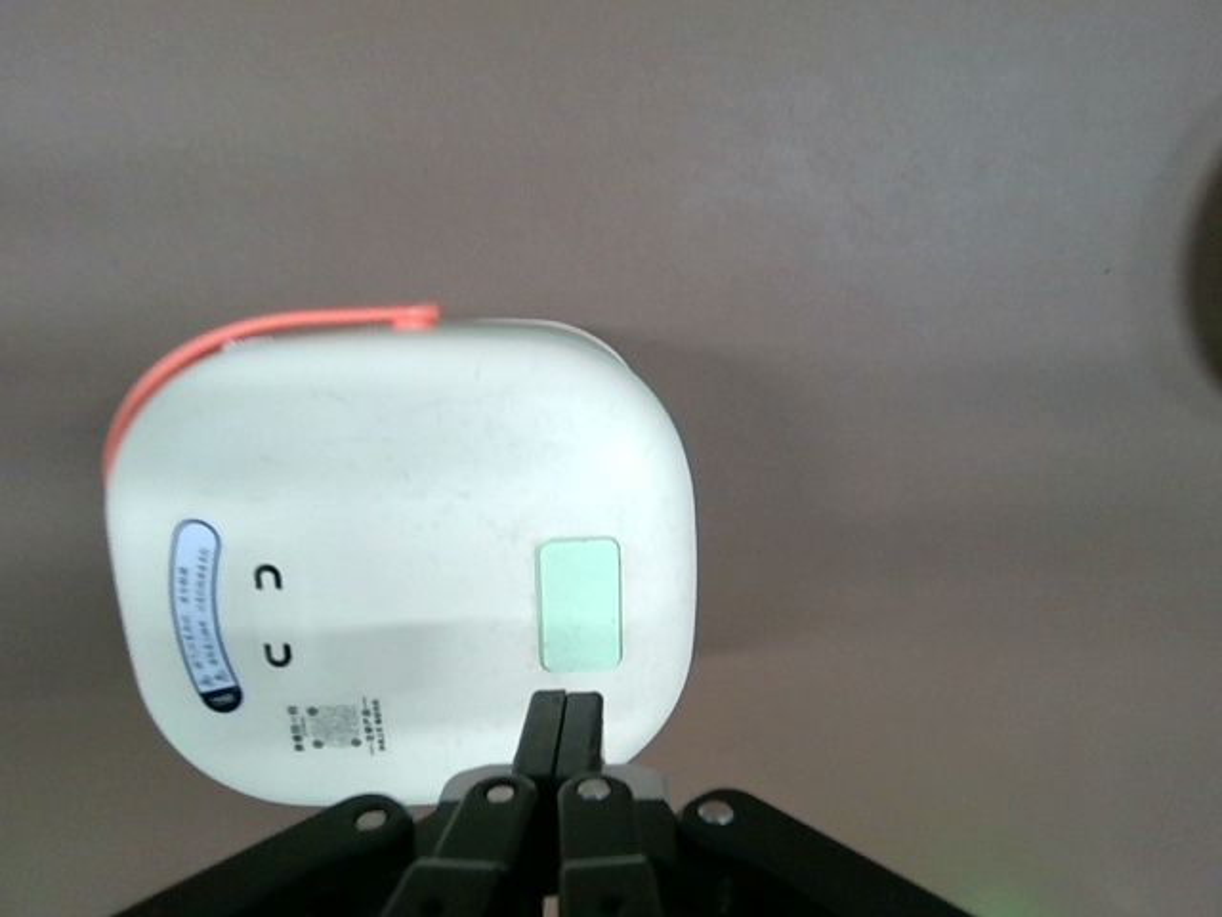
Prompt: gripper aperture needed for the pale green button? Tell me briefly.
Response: Probably around 2.5 cm.

